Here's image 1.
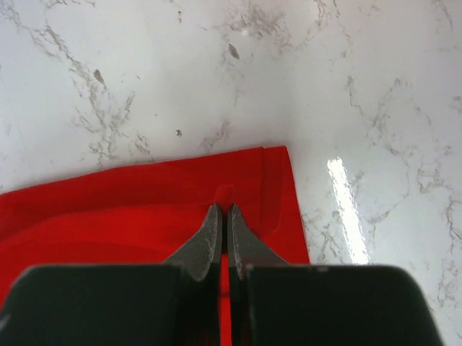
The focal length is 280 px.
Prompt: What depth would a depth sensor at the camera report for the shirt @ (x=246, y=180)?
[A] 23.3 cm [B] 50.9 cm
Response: A

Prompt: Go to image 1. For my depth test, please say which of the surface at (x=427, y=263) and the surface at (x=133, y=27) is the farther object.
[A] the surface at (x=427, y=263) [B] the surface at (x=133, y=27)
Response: B

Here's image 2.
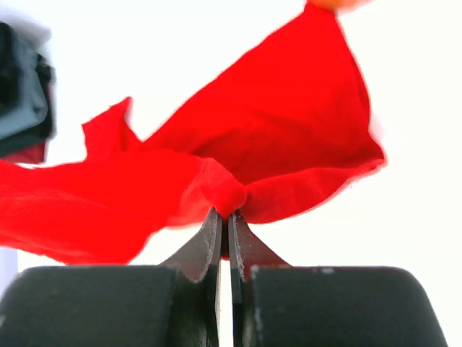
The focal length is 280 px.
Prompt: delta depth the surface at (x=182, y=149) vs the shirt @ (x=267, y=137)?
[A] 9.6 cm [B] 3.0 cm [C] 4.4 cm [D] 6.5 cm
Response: D

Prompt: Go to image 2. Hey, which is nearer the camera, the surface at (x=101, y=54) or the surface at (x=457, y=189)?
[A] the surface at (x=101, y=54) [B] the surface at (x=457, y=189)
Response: B

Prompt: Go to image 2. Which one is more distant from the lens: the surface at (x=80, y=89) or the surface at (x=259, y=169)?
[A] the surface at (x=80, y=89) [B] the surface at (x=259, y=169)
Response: A

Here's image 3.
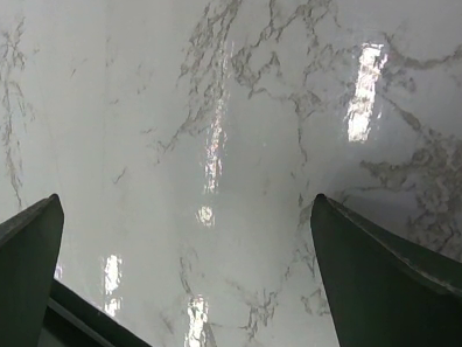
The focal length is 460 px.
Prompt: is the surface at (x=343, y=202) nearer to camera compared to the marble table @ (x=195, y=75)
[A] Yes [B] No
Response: A

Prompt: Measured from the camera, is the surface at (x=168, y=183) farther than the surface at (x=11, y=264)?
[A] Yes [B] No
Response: A

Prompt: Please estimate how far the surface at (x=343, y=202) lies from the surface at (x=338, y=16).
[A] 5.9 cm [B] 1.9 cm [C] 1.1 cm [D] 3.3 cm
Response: A

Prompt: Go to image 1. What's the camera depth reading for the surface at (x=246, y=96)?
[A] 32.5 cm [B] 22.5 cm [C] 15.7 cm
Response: B

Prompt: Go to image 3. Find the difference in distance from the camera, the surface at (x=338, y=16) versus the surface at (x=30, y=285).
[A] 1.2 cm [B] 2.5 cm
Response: B

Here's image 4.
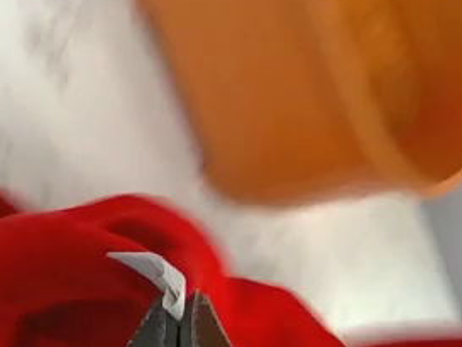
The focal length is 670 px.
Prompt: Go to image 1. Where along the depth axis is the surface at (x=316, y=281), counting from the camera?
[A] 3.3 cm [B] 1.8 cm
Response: A

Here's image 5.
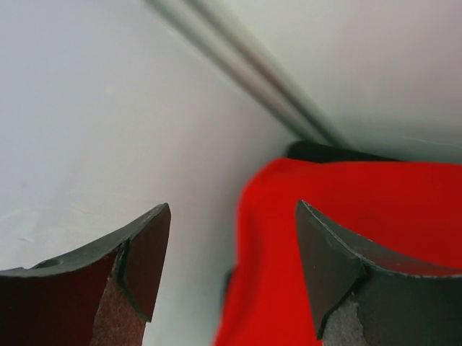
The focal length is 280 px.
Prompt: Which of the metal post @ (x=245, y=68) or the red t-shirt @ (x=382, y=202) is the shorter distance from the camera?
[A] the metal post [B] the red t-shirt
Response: B

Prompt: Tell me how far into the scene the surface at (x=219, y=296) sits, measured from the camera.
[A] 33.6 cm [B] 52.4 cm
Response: A

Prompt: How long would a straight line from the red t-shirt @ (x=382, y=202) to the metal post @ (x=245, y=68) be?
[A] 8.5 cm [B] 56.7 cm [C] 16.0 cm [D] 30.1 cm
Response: C

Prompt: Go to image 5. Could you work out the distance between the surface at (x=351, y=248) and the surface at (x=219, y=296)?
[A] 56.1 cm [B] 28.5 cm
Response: B

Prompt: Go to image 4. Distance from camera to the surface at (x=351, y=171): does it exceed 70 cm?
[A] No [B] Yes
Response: A

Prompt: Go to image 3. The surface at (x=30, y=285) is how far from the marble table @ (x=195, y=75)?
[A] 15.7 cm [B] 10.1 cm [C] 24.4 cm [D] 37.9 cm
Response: B

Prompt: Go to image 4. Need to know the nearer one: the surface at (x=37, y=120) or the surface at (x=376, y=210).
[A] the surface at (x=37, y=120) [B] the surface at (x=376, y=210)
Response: A

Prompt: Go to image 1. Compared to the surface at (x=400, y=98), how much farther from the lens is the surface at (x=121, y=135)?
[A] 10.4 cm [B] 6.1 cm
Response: B

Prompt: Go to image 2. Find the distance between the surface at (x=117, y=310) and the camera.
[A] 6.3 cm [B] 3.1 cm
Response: B

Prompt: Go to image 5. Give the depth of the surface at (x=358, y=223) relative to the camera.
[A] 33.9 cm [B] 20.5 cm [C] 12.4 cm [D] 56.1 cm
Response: B

